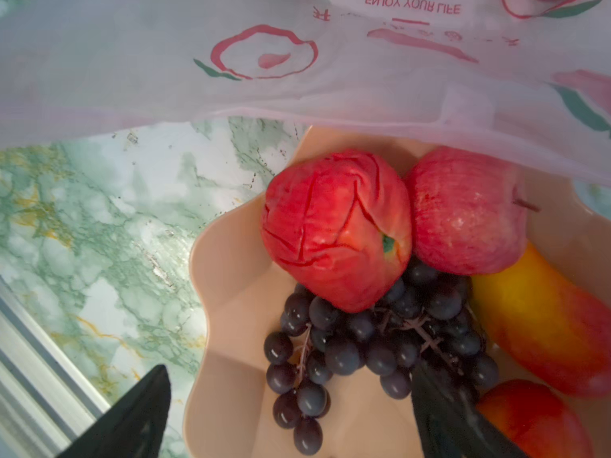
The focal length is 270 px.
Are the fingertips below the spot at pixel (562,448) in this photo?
No
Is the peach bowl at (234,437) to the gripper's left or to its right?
Left
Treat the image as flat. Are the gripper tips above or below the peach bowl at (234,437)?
Above
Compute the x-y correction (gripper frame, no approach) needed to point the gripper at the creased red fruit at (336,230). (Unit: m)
Right 0.02 metres, up 0.04 metres
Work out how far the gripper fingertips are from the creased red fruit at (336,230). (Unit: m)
About 0.05 metres
